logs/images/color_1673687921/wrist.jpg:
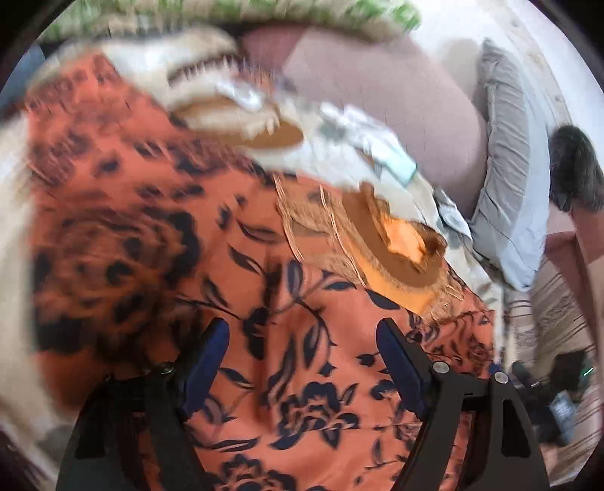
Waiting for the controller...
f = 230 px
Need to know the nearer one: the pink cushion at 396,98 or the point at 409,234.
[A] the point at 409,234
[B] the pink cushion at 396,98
[A]
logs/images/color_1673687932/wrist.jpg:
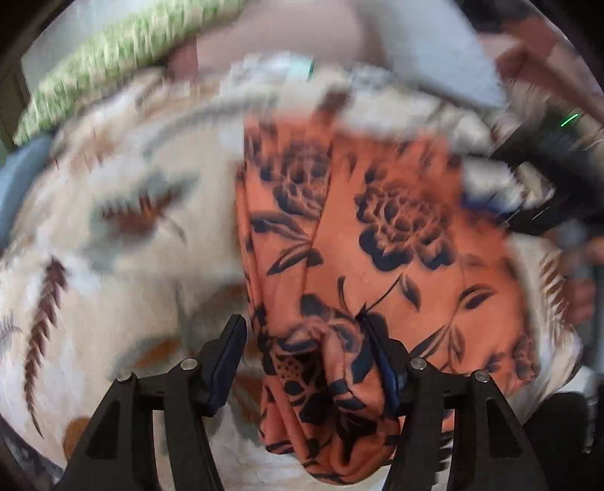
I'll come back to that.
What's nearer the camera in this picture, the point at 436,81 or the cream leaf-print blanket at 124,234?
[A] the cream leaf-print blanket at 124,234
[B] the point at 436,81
[A]
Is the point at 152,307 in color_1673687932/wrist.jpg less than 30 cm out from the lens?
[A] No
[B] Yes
[B]
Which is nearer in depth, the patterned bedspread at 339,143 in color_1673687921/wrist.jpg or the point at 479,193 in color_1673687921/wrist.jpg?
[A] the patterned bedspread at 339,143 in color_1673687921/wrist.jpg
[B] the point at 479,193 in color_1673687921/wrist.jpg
[A]
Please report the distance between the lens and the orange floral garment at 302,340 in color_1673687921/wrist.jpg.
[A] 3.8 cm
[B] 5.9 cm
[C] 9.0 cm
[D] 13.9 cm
[D]
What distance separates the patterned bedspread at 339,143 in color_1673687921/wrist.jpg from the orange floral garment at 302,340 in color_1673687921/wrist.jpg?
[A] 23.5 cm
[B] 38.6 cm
[A]
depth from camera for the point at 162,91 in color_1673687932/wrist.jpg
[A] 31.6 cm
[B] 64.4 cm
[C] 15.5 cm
[A]
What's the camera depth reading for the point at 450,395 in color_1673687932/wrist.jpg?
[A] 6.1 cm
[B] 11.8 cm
[A]
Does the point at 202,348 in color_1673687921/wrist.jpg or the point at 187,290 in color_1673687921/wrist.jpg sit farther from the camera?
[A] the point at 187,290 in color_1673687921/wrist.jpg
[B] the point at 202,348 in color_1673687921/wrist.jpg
[A]
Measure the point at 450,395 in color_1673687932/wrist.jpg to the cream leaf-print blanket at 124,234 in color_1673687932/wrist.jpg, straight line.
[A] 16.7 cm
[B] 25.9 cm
[B]
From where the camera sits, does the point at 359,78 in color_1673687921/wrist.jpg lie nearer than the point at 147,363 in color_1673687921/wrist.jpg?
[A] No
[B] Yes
[A]
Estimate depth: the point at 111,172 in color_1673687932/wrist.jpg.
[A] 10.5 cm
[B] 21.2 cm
[B]
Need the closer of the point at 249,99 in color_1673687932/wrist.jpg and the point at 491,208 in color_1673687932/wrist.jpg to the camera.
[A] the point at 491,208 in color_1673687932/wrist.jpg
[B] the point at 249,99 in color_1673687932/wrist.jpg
[A]
